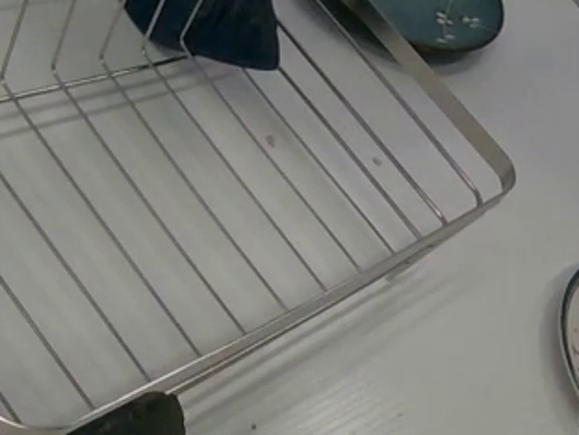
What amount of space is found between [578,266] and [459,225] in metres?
0.209

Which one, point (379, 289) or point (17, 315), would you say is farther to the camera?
point (379, 289)

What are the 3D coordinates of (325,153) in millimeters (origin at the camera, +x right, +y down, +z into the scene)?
(27, -44, 528)

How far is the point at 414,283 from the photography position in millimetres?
483

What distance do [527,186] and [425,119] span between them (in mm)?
100

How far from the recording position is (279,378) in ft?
1.342

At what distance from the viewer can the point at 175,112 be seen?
504 mm

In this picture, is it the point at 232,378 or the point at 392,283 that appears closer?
the point at 232,378

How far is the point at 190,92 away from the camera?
520 millimetres

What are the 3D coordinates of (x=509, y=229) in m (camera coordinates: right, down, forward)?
(0.168, 0.008, 0.544)

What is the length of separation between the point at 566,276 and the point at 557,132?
0.538 ft

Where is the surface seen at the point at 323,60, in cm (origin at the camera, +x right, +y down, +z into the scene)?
(2.9, -12.0, 58.9)

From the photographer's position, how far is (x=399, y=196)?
1.730 ft

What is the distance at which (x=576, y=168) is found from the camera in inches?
24.36

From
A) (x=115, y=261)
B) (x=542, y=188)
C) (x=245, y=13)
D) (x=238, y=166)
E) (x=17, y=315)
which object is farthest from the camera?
(x=542, y=188)

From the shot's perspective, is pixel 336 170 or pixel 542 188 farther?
pixel 542 188

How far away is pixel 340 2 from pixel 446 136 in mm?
147

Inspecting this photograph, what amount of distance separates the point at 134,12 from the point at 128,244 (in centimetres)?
18.3

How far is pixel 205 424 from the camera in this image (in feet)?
1.248

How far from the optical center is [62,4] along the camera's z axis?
1.738 feet

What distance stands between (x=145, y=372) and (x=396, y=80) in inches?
13.06

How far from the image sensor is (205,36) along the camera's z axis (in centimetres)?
48.7

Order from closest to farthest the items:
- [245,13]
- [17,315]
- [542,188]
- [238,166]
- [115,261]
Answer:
[17,315], [115,261], [245,13], [238,166], [542,188]
